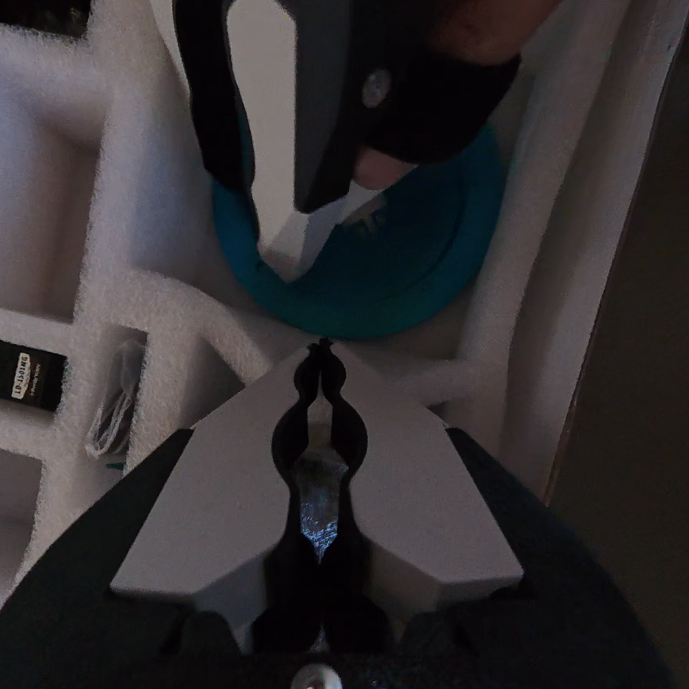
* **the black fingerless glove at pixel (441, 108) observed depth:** 10.1 centimeters.
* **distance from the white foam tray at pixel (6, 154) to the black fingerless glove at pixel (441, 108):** 15.5 centimeters.
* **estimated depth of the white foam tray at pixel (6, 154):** 15.9 centimeters.
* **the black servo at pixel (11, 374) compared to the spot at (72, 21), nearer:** The black servo at pixel (11, 374).
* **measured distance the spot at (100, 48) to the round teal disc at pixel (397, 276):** 12.5 centimeters.
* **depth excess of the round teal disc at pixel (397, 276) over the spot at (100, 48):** 5.2 centimeters.
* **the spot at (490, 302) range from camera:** 13.3 centimeters.
